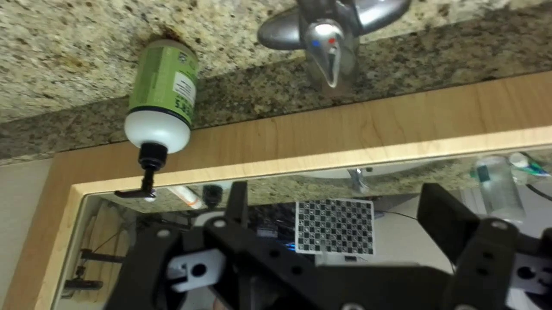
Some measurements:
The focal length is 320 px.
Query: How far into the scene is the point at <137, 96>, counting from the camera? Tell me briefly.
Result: The distance between the lens and the point at <137, 96> is 0.323 m.
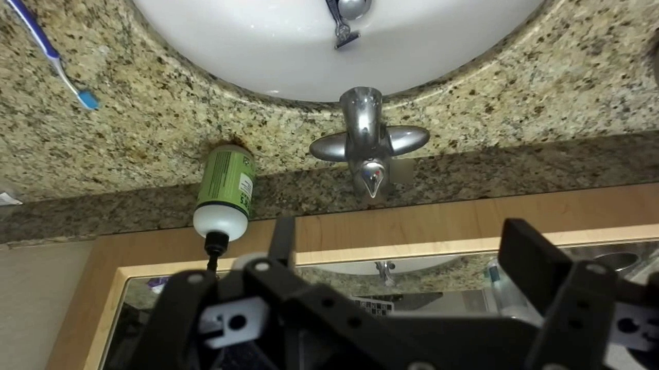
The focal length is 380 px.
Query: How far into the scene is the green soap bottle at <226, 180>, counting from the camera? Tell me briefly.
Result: The distance between the lens and the green soap bottle at <226, 180> is 0.469 m.
